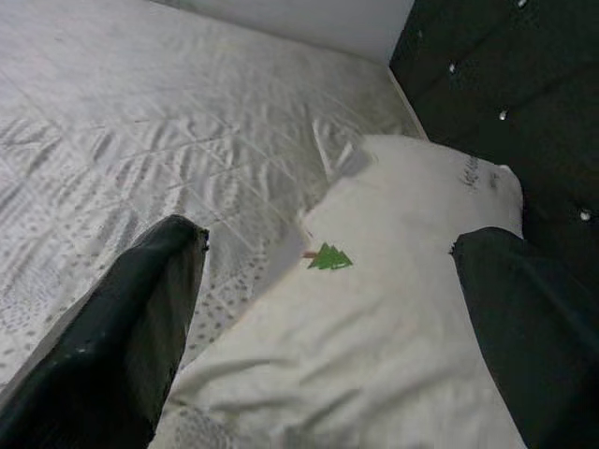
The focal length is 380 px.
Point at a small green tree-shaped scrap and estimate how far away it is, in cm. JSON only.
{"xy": [328, 257], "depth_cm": 41.8}
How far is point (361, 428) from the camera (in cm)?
32.2
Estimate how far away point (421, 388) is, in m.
0.328
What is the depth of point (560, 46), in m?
0.650
